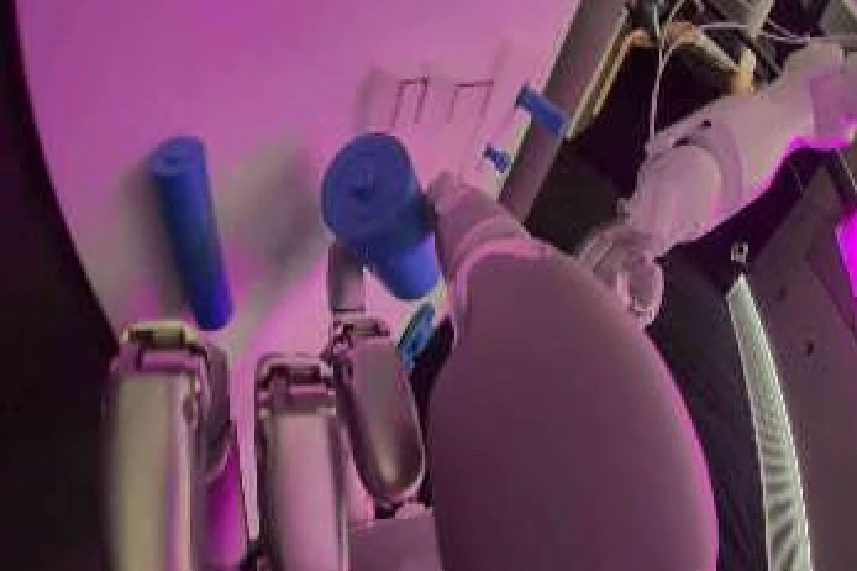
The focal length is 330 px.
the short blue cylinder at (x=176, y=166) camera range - 6.2cm
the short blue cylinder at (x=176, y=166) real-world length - 4.8cm
